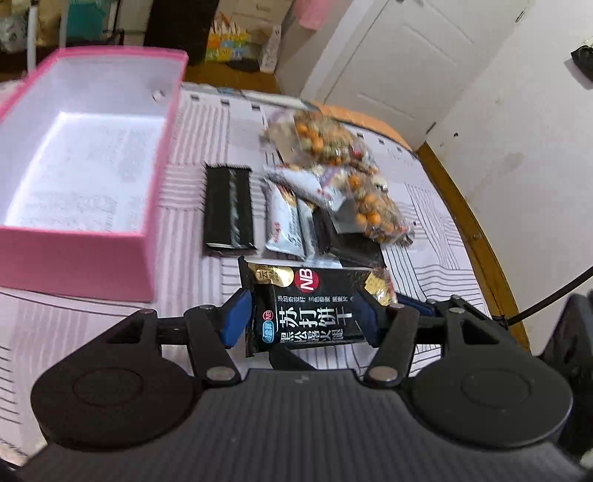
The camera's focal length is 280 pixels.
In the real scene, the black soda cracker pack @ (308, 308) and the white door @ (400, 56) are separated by 144 cm, point to point.
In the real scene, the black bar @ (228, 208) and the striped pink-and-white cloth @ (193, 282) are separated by 9 cm, point to point.
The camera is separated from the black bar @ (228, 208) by 29 cm.
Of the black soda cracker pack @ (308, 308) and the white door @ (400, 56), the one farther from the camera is the white door.
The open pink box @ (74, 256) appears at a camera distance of 13 cm.
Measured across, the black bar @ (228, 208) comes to 5 cm.
